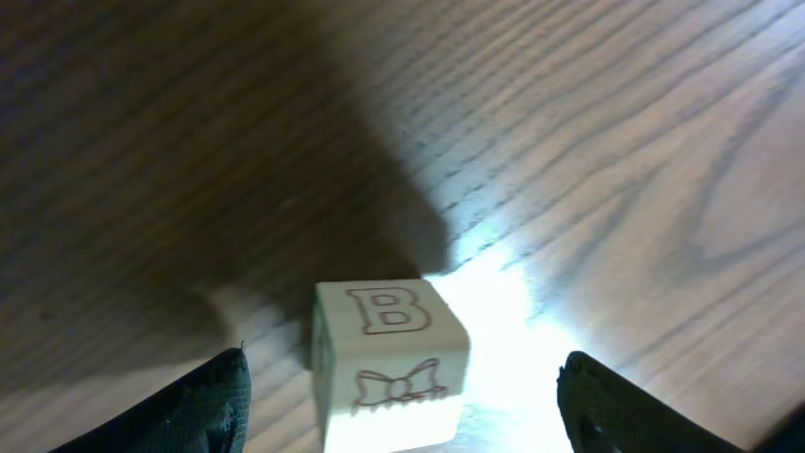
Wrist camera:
Q1. What side-to-side motion aligns the claw with the block (mm)? Answer in JSON. Use signs: + is right.
A1. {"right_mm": -2}

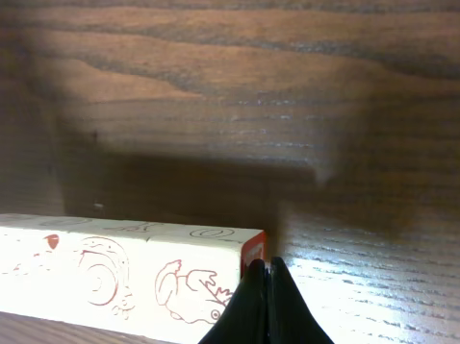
Q2. What side-to-side motion aligns the claw with the block (mm)? Answer in JSON. Use signs: + is right.
A2. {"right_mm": -34}

